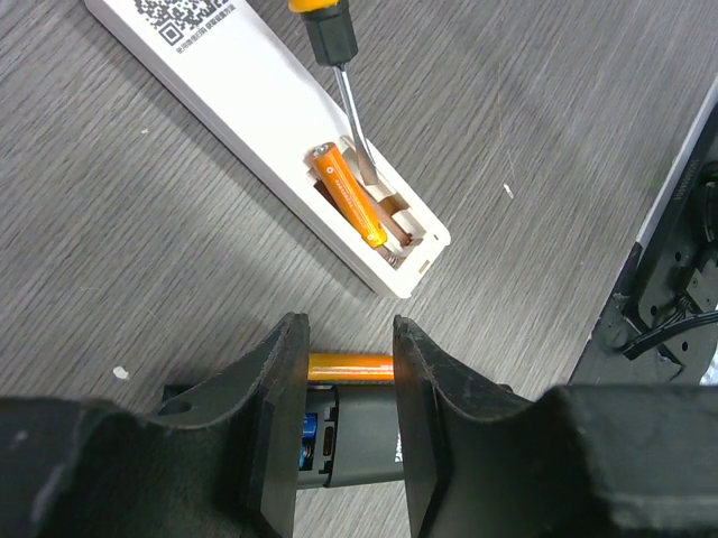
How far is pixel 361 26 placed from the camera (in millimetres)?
184

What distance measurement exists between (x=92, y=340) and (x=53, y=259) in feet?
0.09

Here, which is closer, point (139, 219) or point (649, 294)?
point (139, 219)

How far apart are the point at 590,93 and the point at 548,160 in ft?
0.18

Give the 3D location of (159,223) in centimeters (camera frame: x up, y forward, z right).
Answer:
(1.6, 15.1, -6.9)

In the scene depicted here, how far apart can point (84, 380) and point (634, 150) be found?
30.4 cm

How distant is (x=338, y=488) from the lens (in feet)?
0.59

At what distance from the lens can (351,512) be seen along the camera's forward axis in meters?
0.18

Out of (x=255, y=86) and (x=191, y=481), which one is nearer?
(x=191, y=481)

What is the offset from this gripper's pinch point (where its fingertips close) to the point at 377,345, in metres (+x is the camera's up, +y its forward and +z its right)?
(-0.014, 0.039, 0.011)

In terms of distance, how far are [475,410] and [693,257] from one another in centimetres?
28.5

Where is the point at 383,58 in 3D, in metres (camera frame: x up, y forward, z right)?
(0.091, 0.188, 0.010)

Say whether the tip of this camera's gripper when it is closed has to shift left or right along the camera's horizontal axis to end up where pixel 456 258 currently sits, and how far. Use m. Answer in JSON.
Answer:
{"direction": "right", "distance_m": 0.048}

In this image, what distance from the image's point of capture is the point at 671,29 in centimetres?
28.0

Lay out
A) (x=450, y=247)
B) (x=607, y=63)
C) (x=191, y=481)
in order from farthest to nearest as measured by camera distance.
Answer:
(x=607, y=63), (x=450, y=247), (x=191, y=481)

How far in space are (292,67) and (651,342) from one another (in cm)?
24.5

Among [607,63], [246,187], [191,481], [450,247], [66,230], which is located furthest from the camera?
[607,63]

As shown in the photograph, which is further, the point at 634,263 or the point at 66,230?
the point at 634,263

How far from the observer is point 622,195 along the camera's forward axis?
0.26 meters

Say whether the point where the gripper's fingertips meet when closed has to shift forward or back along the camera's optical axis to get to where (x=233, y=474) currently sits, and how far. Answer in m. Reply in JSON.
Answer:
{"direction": "back", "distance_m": 0.092}

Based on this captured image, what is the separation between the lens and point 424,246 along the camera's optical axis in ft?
0.58

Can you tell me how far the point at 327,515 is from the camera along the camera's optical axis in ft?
0.59

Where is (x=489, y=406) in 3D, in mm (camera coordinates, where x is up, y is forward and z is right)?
(-22, 72, 21)

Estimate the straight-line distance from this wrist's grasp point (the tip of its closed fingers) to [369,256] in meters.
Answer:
0.03

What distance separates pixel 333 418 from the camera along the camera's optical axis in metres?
0.17

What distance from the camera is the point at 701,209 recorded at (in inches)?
10.53

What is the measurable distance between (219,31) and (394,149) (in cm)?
8.3
